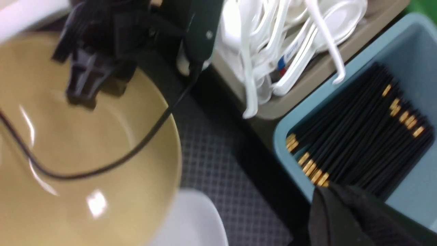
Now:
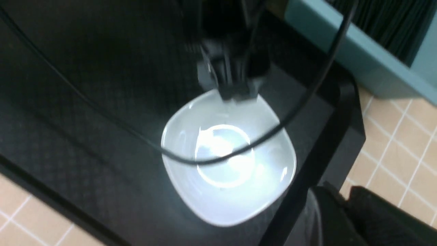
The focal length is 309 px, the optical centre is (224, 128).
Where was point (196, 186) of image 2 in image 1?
out of view
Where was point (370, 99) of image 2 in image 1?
hidden
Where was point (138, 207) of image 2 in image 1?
out of view
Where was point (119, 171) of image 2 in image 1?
out of view
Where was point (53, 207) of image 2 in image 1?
out of view
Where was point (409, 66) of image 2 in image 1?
hidden
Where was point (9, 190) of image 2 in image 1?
out of view
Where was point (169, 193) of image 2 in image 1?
out of view
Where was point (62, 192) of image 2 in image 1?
out of view
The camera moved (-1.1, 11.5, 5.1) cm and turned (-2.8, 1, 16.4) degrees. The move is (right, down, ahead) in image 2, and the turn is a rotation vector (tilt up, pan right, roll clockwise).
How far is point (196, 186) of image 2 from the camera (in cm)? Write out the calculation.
Same point in image 1: out of view, so can't triangulate
Estimated depth ≈ 31.9 cm
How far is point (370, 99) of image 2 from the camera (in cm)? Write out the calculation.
Same point in image 1: hidden, so can't triangulate
Estimated depth ≈ 40.2 cm
